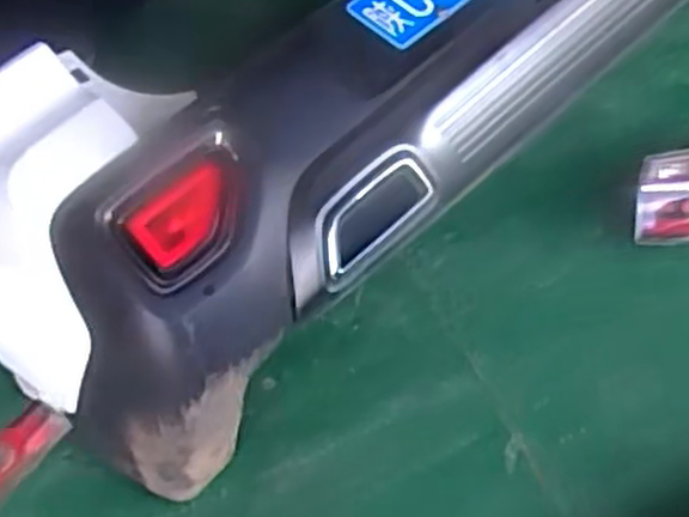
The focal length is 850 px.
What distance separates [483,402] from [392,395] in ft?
0.513

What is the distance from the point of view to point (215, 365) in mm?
1235

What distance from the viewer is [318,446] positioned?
146.7 cm

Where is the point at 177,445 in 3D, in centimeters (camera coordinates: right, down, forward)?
(-23.8, 27.4, 132.6)

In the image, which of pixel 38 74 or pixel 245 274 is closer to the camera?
pixel 245 274

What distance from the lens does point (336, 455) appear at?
1.459m

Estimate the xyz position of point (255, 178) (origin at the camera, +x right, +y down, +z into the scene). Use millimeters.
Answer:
(-120, -113, 1230)

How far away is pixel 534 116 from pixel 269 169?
44.8 cm

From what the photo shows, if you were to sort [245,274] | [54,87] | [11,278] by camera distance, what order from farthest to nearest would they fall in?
[11,278] → [54,87] → [245,274]

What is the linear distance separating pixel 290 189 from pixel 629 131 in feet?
2.885

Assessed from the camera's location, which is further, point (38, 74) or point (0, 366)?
point (0, 366)

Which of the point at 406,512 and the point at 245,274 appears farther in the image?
the point at 406,512

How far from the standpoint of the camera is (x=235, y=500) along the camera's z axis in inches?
57.49

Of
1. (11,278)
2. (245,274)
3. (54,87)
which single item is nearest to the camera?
(245,274)

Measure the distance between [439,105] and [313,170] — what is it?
8.18 inches

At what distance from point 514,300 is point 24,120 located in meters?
0.869

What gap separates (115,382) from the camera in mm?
1294

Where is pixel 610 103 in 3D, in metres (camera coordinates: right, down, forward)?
(0.590, -0.343, 1.812)

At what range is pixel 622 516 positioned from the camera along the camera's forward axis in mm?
1353

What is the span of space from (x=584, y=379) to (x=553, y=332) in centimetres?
10.4

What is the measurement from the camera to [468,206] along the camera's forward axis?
168.5 centimetres

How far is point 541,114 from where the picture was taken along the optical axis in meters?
1.386

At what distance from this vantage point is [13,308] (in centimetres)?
153.7
